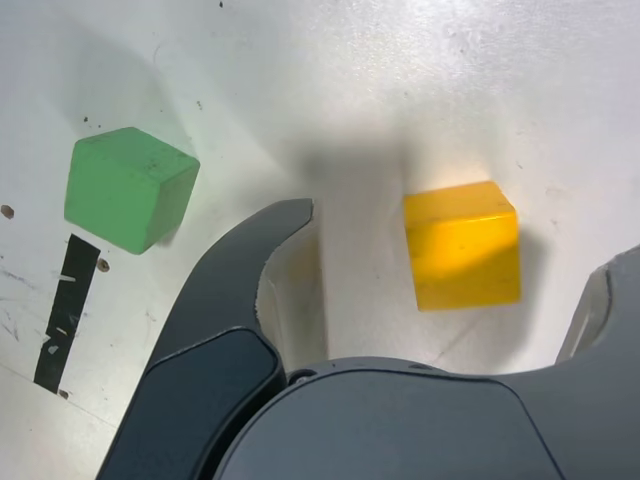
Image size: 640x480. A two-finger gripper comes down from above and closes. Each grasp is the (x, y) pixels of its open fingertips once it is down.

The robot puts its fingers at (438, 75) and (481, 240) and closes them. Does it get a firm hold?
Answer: No

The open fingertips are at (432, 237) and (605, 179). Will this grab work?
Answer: No

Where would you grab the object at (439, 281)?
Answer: [[384, 243], [528, 225]]

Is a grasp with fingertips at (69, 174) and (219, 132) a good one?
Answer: Yes

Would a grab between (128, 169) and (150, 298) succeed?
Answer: No

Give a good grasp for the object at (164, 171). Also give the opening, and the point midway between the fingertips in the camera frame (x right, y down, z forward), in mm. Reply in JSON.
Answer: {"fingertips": [[94, 115], [214, 205]], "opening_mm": 70, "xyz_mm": [-79, -39, 190]}

